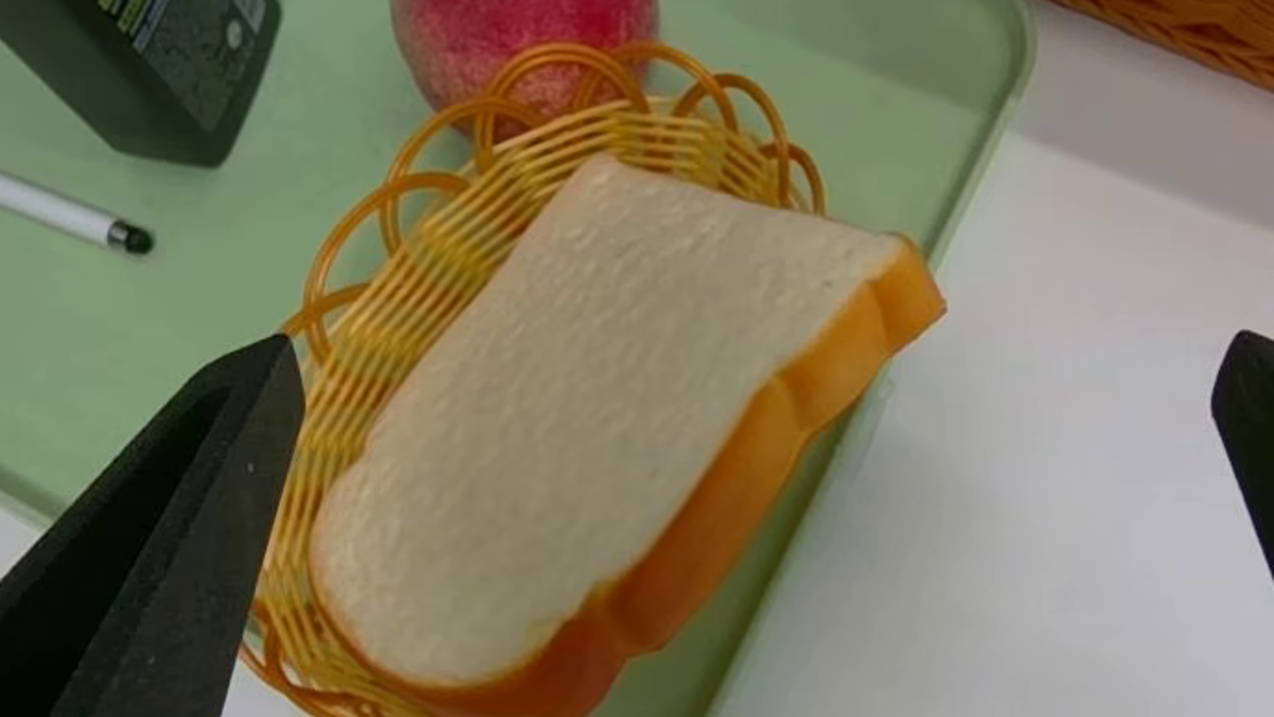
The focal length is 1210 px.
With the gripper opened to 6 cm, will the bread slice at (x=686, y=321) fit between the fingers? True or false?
False.
